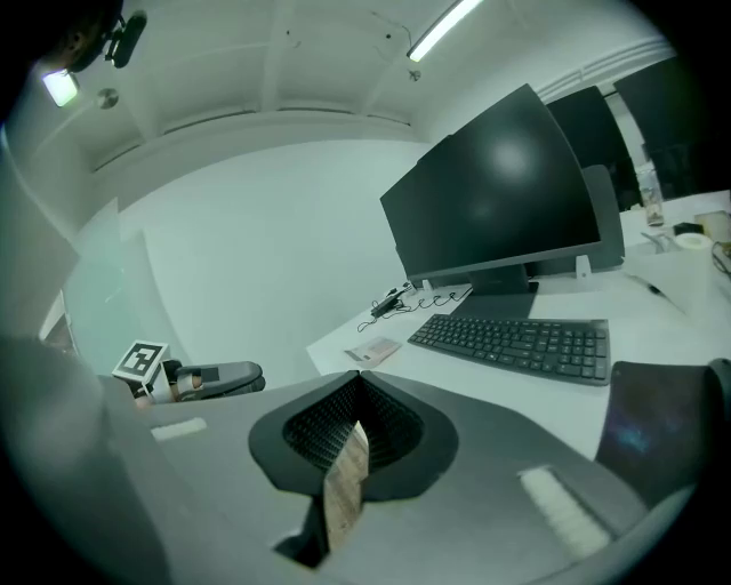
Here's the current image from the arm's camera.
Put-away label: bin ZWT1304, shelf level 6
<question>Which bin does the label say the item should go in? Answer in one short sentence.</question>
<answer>The item should go in bin ZWT1304.</answer>
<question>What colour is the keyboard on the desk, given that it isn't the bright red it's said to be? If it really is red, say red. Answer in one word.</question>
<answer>Black</answer>
<question>60 centimetres: is the point at pixel 375,351 farther than that from the camera?</question>
<answer>nope</answer>
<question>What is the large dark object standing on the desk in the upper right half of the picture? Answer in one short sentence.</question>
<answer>It is a computer monitor.</answer>
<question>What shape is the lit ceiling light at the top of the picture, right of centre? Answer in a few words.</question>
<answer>A long, straight strip</answer>
